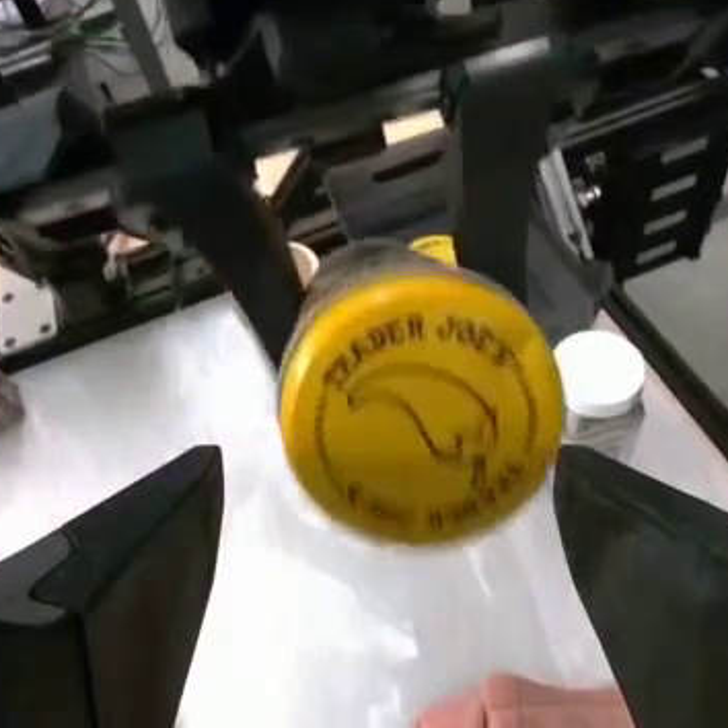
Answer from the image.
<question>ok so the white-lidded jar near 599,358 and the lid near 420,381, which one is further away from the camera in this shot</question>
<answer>The white-lidded jar is more distant.</answer>
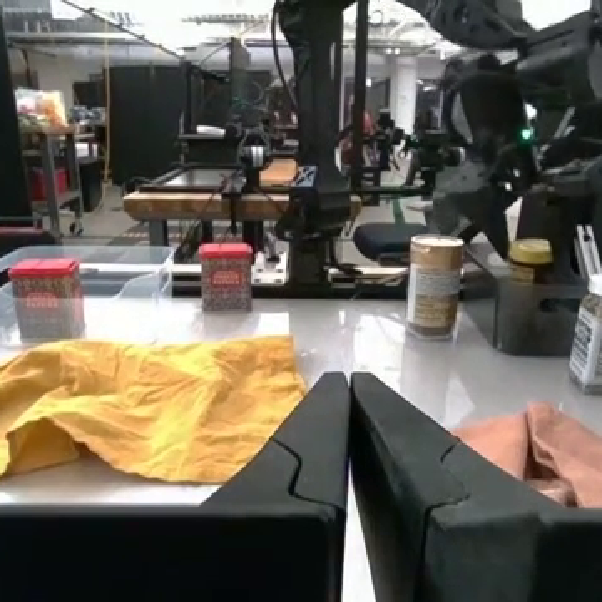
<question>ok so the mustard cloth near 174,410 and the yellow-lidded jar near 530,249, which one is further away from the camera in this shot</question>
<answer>The yellow-lidded jar is more distant.</answer>
